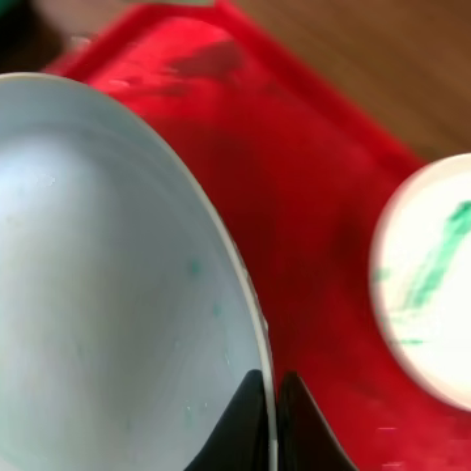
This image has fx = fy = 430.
Question: Left of the end effector or right of it, where's the tray located at 300,169? Return JSON.
Answer: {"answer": "right"}

Question: what is distance of the tray located at 300,169 to the camera
(Unit: centimeters) Return JSON.
Answer: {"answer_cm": 32.2}

